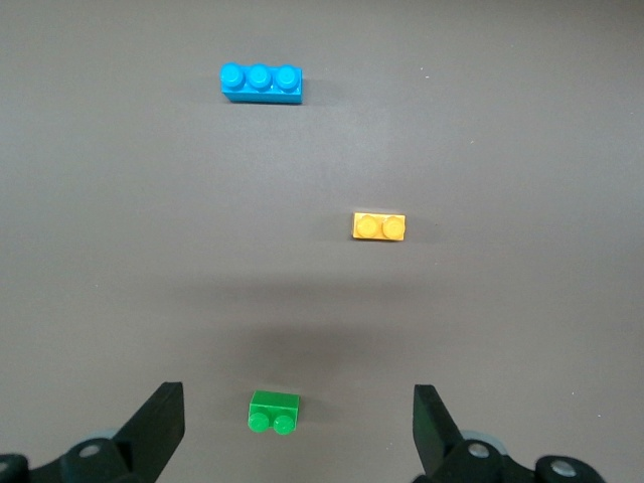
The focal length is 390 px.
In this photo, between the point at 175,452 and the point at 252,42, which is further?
the point at 175,452

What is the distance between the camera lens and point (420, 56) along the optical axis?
49.3 centimetres

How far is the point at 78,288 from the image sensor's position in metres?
0.517

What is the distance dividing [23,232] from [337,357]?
44.7cm

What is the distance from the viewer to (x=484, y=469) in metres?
0.097

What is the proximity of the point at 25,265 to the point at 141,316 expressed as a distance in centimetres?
16.4

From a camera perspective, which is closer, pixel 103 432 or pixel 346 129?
pixel 346 129

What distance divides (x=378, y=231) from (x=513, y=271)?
0.205 metres

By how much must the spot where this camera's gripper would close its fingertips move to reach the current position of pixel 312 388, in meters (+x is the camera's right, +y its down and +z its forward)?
(-0.007, 0.136, 0.376)

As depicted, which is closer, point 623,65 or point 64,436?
point 623,65

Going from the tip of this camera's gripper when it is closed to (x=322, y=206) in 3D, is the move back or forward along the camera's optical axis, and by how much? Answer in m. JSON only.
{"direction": "forward", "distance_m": 0.348}

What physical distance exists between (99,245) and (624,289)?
28.17 inches

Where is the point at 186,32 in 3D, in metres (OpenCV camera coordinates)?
(-0.173, -0.266, 0.483)

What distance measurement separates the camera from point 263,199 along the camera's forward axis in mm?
509

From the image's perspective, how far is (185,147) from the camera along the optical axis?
499 mm

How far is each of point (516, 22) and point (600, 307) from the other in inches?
15.64

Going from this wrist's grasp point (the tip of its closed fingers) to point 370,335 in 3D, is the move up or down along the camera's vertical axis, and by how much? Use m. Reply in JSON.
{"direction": "down", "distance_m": 0.060}

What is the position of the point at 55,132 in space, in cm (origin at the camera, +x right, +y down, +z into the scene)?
(-34.3, -14.5, 49.2)

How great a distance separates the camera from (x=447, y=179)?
51.2 cm

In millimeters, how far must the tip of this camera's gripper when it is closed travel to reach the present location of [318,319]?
367

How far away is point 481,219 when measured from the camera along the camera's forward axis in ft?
1.703

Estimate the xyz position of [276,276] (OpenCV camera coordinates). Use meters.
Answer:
(-0.065, 0.040, 0.521)

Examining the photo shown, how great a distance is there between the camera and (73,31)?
47.9cm

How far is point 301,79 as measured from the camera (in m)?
0.460

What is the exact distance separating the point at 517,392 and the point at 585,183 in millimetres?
303
